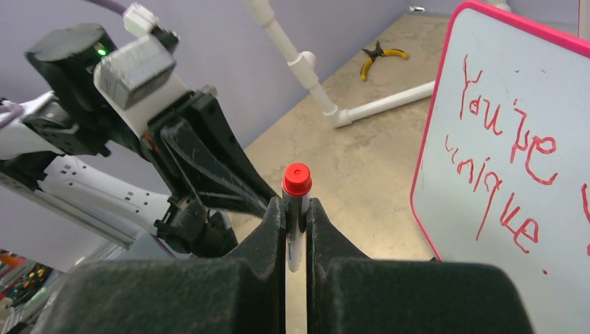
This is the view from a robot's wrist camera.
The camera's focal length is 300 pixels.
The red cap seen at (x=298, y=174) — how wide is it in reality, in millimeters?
11 mm
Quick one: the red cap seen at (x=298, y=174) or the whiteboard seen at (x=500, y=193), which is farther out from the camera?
The whiteboard
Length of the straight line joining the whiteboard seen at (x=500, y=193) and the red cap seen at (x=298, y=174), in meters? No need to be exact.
0.22 m
